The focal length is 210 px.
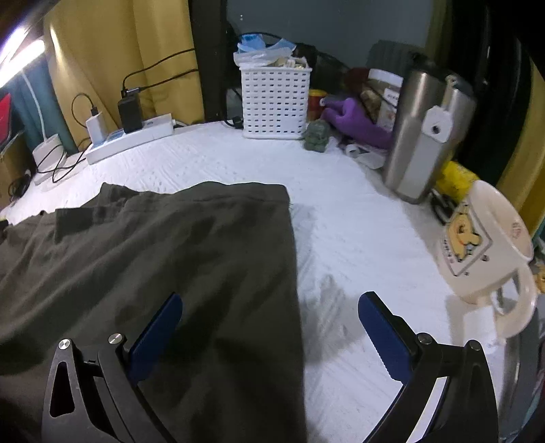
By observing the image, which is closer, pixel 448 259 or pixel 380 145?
pixel 448 259

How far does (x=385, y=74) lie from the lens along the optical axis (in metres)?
0.224

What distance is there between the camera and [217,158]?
10.29 inches

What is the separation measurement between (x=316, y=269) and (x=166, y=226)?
0.129 meters

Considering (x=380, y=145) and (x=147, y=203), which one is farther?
(x=380, y=145)

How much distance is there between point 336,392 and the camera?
3.88 inches

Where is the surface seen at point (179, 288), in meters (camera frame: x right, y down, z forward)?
(-0.062, 0.038, 0.131)

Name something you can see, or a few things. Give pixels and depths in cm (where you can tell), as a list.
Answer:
- garment (170, 245): 15.0 cm
- white basket (275, 99): 24.8 cm
- mug (483, 239)
- sheet (340, 222): 18.9 cm
- steel flask (425, 133): 13.5 cm

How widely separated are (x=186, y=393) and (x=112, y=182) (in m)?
0.282

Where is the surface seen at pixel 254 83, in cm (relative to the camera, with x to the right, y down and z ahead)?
(-2.1, -20.2, 23.1)

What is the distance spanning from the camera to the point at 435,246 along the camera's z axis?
0.169 meters

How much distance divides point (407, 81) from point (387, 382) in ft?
0.851

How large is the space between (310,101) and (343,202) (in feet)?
0.752

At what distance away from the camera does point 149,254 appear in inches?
5.78

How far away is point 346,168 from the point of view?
0.249 metres

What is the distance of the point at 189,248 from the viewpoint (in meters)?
0.151

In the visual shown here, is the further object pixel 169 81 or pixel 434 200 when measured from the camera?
pixel 169 81

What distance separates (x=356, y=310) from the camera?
134 millimetres
